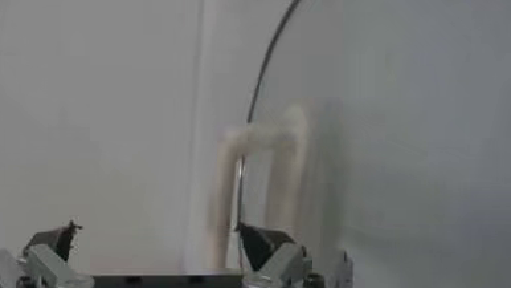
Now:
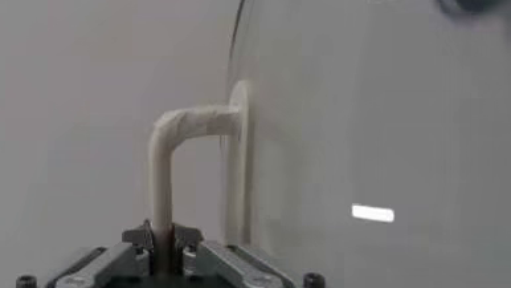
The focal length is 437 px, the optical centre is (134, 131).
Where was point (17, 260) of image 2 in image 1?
out of view
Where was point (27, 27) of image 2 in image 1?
out of view
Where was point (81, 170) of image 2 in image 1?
out of view
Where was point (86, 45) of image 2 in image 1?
out of view
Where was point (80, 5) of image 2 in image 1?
out of view
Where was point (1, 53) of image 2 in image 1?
out of view
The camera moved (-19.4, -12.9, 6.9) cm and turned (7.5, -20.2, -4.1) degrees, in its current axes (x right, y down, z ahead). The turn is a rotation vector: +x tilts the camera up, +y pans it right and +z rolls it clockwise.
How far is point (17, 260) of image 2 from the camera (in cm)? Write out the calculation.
Same point in image 1: out of view, so can't triangulate
Depth by eye ≈ 61.3 cm
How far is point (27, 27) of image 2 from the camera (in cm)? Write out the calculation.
Same point in image 1: out of view, so can't triangulate
Depth by eye ≈ 63.0 cm
